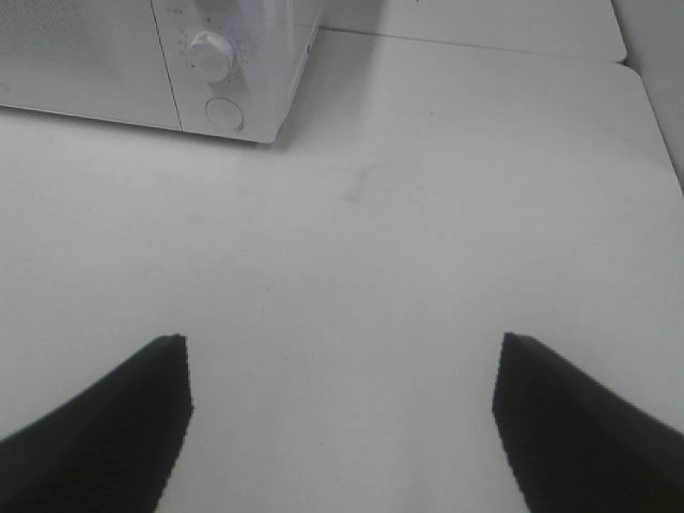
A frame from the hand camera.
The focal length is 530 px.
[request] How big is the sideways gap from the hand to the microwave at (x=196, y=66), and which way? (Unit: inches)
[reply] 4.3 in left
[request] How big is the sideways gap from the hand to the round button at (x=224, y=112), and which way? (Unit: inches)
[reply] 3.8 in left
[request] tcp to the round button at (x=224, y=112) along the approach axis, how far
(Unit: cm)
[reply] 39.2 cm
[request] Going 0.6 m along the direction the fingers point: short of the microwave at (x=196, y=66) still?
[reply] no
